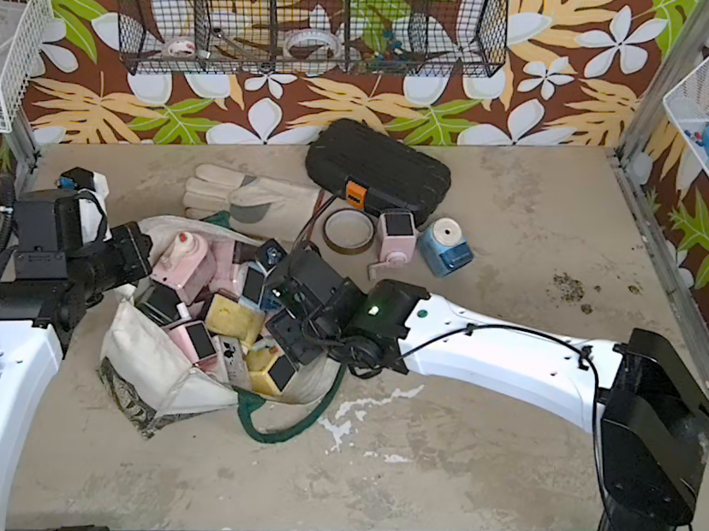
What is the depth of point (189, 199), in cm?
113.8
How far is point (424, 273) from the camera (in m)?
1.061
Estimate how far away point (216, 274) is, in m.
0.909
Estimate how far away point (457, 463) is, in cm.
86.7
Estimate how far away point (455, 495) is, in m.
0.840
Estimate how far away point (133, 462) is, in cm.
86.0
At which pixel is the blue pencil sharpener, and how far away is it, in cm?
(445, 249), 100.7 cm
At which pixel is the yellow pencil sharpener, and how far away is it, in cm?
(223, 314), 87.6 cm
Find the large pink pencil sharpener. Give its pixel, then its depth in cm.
(183, 263), 84.5 cm
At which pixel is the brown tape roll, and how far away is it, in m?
(348, 230), 1.092 m
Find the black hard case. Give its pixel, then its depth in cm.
(410, 184), 109.5 cm
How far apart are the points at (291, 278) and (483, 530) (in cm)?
45.8
